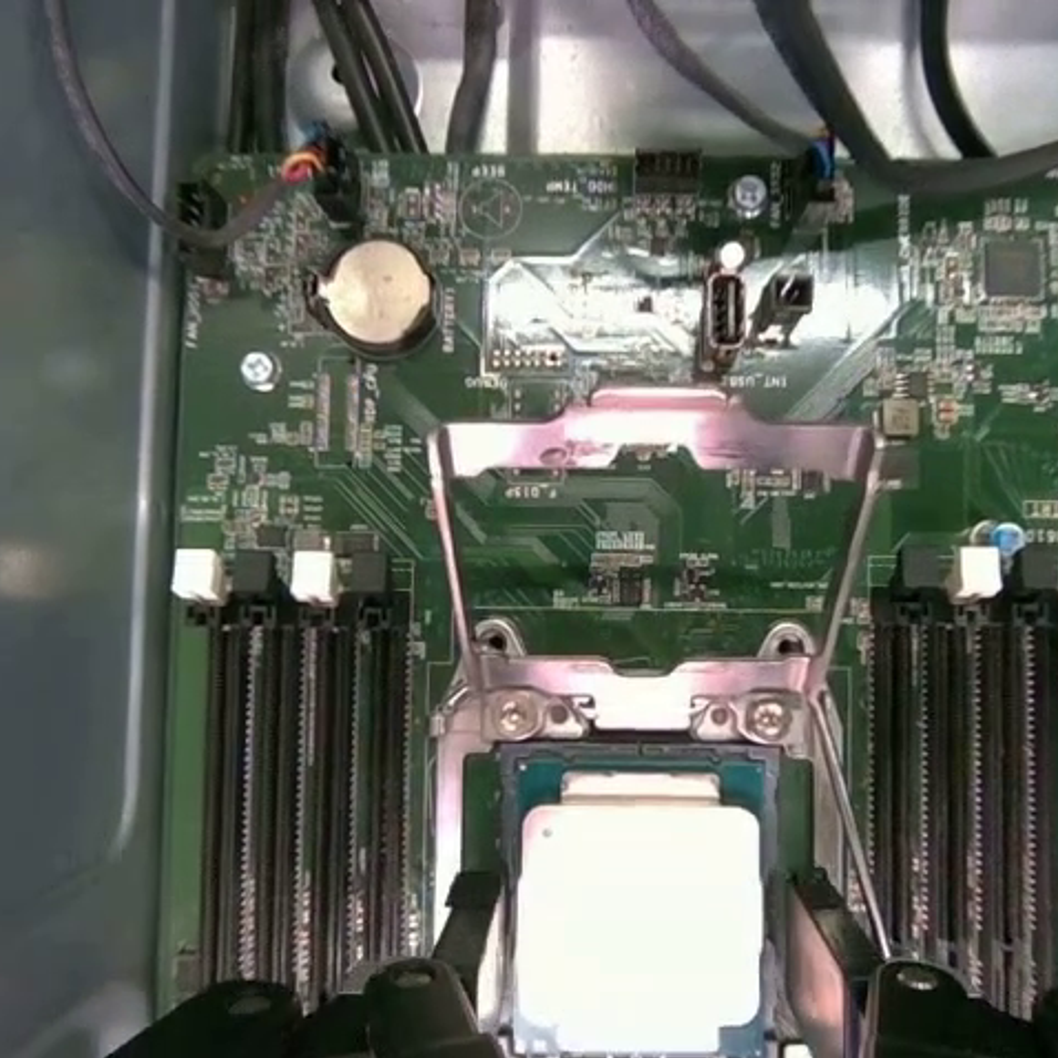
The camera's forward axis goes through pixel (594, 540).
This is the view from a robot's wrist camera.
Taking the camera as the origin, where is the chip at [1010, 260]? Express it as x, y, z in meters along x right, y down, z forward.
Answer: (0.081, -0.055, 0.170)
